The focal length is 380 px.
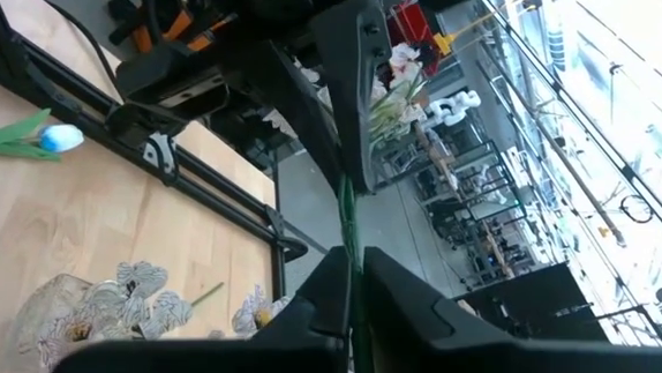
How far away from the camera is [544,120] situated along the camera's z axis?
16.371 ft

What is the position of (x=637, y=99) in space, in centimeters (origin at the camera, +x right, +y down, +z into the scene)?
(318.0, -89.8, 395.8)

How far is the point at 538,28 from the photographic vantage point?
15.160 ft

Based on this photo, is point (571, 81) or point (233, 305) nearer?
point (233, 305)

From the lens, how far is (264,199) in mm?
814

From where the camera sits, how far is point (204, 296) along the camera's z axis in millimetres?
560

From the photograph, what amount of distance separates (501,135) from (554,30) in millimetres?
1364

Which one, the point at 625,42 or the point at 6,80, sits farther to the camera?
the point at 625,42

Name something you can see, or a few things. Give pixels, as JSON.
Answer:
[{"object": "thin green stem", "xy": [346, 222]}]

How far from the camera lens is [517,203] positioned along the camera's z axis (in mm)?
4935

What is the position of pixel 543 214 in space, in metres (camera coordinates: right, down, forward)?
(2.746, 0.360, 4.868)

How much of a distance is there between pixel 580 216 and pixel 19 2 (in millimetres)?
5505

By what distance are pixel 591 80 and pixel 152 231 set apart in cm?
519.0

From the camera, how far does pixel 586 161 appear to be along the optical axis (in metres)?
4.710

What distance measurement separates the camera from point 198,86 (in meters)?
0.189

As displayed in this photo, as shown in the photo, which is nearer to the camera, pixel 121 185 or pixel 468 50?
pixel 121 185

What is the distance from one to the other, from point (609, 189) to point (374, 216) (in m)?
2.816

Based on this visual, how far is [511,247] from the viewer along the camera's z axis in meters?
4.808
